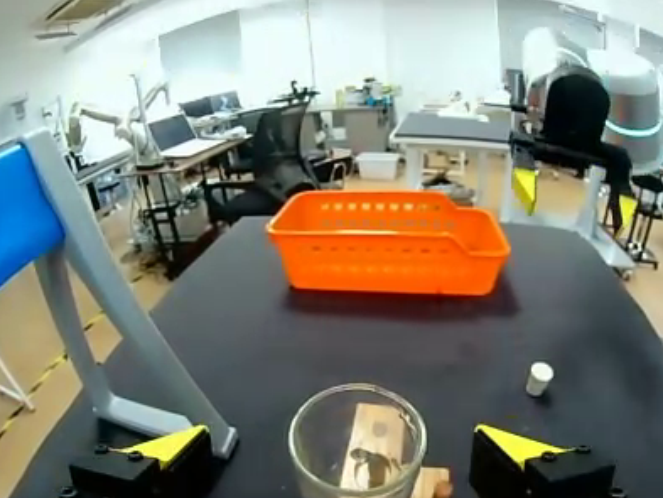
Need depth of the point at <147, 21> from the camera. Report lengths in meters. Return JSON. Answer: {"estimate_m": 3.81}
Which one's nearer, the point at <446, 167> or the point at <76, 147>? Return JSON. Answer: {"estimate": "point at <76, 147>"}
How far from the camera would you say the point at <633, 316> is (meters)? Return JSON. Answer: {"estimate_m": 0.35}
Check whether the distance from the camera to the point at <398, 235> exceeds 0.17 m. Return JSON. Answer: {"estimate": true}
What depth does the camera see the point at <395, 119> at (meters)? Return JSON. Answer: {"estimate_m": 4.15}
